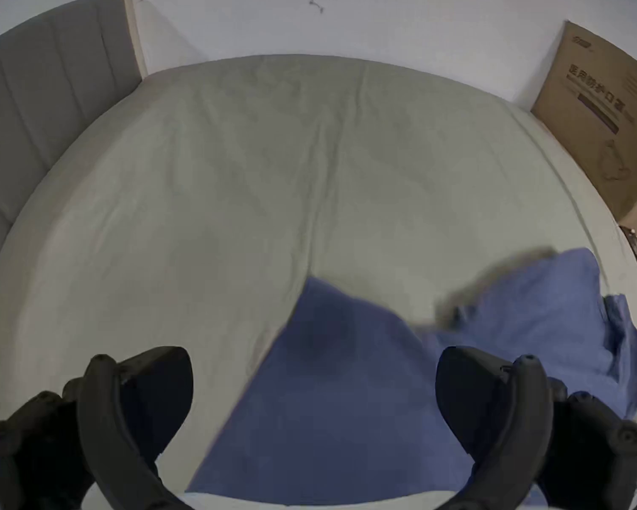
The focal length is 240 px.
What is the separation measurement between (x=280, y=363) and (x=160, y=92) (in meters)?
0.62

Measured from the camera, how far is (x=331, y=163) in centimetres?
26.6

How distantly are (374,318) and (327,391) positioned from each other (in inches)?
2.52

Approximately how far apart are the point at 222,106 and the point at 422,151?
0.33 m

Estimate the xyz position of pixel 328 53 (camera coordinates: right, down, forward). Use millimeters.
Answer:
(33, -615, 566)

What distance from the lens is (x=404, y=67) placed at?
570 mm

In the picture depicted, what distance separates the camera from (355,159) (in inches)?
10.78

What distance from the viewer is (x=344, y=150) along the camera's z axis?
0.924 ft

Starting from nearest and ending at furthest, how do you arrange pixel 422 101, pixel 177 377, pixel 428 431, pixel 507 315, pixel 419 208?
pixel 177 377, pixel 428 431, pixel 507 315, pixel 419 208, pixel 422 101

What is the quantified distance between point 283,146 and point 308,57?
1.654ft

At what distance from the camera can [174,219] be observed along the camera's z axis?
211 millimetres

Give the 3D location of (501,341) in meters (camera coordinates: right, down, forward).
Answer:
(0.163, 0.079, 0.167)

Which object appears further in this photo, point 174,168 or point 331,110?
point 331,110

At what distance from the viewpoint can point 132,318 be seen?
0.516 feet

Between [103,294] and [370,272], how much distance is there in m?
0.24

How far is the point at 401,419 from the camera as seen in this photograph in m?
0.14

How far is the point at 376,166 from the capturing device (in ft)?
0.89

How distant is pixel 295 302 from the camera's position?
0.587ft

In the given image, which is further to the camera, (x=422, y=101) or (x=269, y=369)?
(x=422, y=101)

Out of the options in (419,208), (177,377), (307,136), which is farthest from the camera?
(307,136)

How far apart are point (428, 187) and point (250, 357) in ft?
0.84

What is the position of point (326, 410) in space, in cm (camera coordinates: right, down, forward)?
(0.6, 10.4, 14.0)

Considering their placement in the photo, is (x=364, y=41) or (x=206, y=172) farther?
(x=364, y=41)
